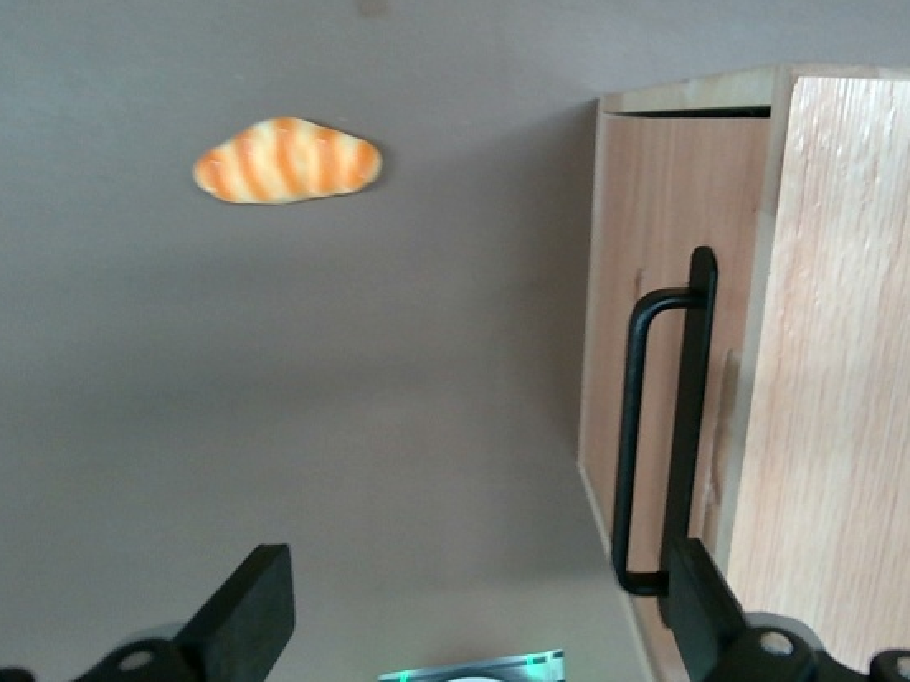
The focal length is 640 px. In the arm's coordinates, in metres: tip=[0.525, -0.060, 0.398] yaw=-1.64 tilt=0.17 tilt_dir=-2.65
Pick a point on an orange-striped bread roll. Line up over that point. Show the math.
Orange-striped bread roll: pixel (286, 159)
Spot straight below the gripper: (465, 236)
Error right in the picture ~ -0.130 m
Error up in the picture ~ 0.067 m
Picture right, in the arm's axes = (cos(yaw), sin(yaw)) = (cos(-1.64), sin(-1.64)) = (-0.069, -0.998)
Picture up, in the arm's axes = (-sin(yaw), cos(yaw)) = (0.998, -0.069)
Move = error right * picture right + error up * picture up = -0.130 * (-0.069, -0.998) + 0.067 * (0.998, -0.069) = (0.076, 0.125) m
Target = tip + move = (0.525, -0.060) + (0.076, 0.125) = (0.601, 0.065) m
Distance to move = sqrt(0.076**2 + 0.125**2) = 0.146 m
Lined up already (within 0.02 m)? 0.146 >= 0.02, so no
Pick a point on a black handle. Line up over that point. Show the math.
Black handle: pixel (694, 299)
Spot straight below the gripper: (465, 236)
Error right in the picture ~ 0.103 m
Error up in the picture ~ 0.016 m (as if seen from straight overhead; perspective puts the point's pixel below the landing spot)
Picture right, in the arm's axes = (cos(yaw), sin(yaw)) = (cos(-1.64), sin(-1.64)) = (-0.069, -0.998)
Picture up, in the arm's axes = (-sin(yaw), cos(yaw)) = (0.998, -0.069)
Move = error right * picture right + error up * picture up = 0.103 * (-0.069, -0.998) + 0.016 * (0.998, -0.069) = (0.009, -0.104) m
Target = tip + move = (0.525, -0.060) + (0.009, -0.104) = (0.534, -0.164) m
Distance to move = sqrt(0.009**2 + (-0.104)**2) = 0.104 m
Lined up already (within 0.02 m)? 0.104 >= 0.02, so no
